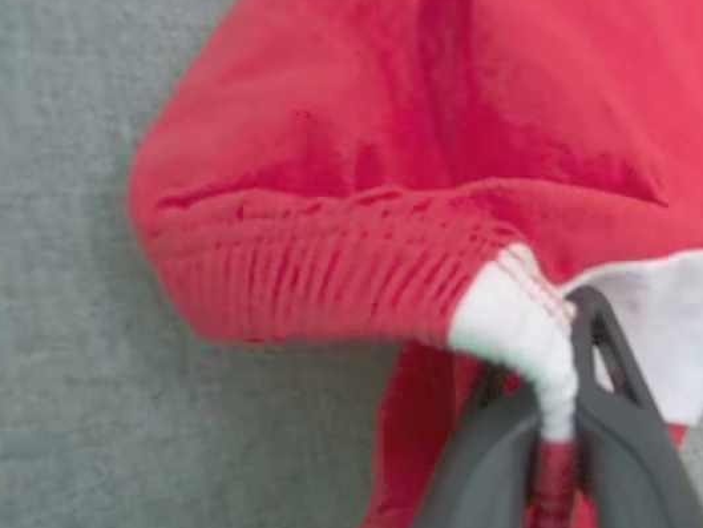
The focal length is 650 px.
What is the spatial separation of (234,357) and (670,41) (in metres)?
0.117

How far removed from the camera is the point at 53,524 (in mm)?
109

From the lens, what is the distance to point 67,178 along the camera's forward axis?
0.128 metres

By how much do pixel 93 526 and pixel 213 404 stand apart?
2.4 centimetres

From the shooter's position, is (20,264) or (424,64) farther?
(424,64)

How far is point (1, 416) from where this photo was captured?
111mm

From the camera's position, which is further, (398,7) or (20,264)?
(398,7)

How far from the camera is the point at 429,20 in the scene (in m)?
0.143

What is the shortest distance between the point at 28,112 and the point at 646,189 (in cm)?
11.2

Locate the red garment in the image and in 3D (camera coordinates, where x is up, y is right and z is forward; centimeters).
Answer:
(461, 55), at (4.5, 2.3, 13.8)

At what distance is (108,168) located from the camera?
0.131 meters

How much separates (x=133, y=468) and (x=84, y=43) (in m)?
0.079

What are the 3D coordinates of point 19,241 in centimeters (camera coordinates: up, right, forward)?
(0.4, -5.1, 12.1)

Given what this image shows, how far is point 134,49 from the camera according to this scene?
0.470 ft

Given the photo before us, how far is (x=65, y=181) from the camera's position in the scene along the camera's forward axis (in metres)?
0.128

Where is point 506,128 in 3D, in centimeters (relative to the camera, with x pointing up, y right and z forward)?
(2.7, 3.0, 12.8)

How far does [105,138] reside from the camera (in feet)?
0.438
